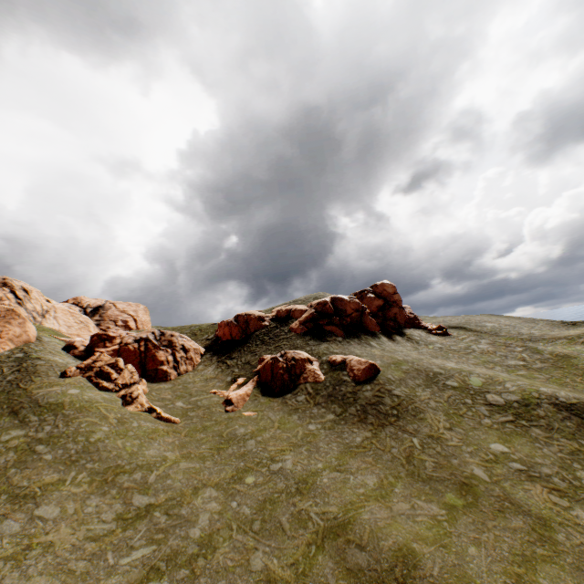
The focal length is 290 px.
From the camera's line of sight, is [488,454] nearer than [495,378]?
Yes

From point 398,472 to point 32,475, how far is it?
20260 millimetres

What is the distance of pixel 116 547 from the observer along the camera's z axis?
12930 millimetres

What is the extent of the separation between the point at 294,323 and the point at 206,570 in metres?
27.4

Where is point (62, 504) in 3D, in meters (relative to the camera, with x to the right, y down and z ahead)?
(-11.26, 10.41, 14.33)

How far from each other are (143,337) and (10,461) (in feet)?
61.8

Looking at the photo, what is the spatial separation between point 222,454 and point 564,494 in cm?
1992

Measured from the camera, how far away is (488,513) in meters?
14.7

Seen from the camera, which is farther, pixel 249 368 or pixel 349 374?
pixel 249 368

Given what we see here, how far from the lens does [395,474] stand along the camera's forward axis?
17.4 meters

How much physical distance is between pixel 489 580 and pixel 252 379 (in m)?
22.8

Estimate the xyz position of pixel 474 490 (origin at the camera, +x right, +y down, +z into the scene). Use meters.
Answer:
(10.04, 10.90, 16.03)

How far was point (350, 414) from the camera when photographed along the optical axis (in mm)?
23234

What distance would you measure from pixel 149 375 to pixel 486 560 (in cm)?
3085

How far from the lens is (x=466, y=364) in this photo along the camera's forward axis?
3238cm

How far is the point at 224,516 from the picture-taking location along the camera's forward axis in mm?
14914

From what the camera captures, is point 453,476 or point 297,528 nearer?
point 297,528

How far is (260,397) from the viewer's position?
2750 centimetres

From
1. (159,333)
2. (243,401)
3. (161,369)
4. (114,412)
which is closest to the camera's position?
(114,412)

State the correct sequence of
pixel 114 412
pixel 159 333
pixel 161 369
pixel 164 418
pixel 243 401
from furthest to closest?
1. pixel 159 333
2. pixel 161 369
3. pixel 243 401
4. pixel 164 418
5. pixel 114 412

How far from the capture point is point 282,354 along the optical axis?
31.2 metres

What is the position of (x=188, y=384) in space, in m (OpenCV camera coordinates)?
(-11.11, 9.94, 31.33)

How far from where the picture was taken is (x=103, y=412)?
69.4 feet
